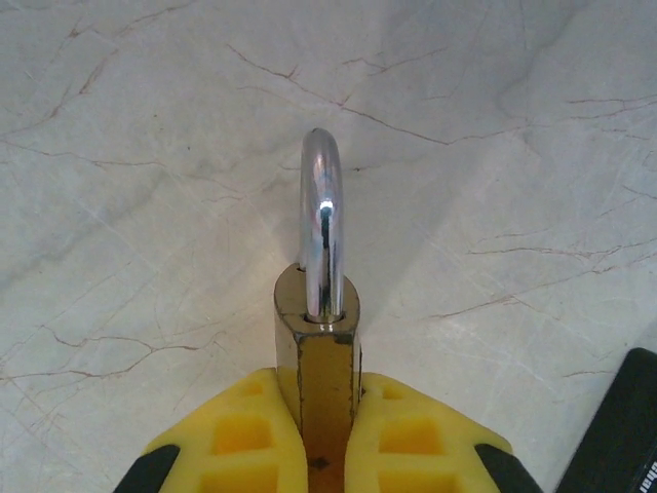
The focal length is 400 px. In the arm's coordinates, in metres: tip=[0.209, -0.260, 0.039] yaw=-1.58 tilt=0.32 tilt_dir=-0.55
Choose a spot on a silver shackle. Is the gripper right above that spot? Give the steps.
Silver shackle: pixel (320, 249)
Going straight down, the gripper lands at: (311, 356)
Offset right in the image ≈ -0.003 m
Offset up in the image ≈ 0.038 m
Image right, in the arm's axes = (cos(yaw), sin(yaw)) = (cos(-1.58), sin(-1.58)) = (-0.009, -1.000)
Image up, in the arm's axes = (-sin(yaw), cos(yaw)) = (1.000, -0.009)
Move = offset right × image right + offset up × image up = -0.003 × (-0.009, -1.000) + 0.038 × (1.000, -0.009) = (0.038, 0.003) m
New position = tip + move = (0.209, -0.260) + (0.038, 0.003) = (0.247, -0.257) m
Distance to move = √(0.038² + 0.003²) = 0.038 m
Lined up (within 0.02 m)? 0.038 ≥ 0.02, so no
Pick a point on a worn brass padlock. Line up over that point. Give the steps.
Worn brass padlock: pixel (315, 300)
Going straight down, the gripper lands at: (311, 356)
Offset right in the image ≈ -0.004 m
Offset up in the image ≈ 0.028 m
Image right, in the arm's axes = (cos(yaw), sin(yaw)) = (cos(-1.58), sin(-1.58)) = (-0.009, -1.000)
Image up, in the arm's axes = (-sin(yaw), cos(yaw)) = (1.000, -0.009)
Move = offset right × image right + offset up × image up = -0.004 × (-0.009, -1.000) + 0.028 × (1.000, -0.009) = (0.028, 0.004) m
New position = tip + move = (0.209, -0.260) + (0.028, 0.004) = (0.237, -0.256) m
Distance to move = √(0.028² + 0.004²) = 0.028 m
Lined up before the move (within 0.02 m)? 0.028 ≥ 0.02, so no
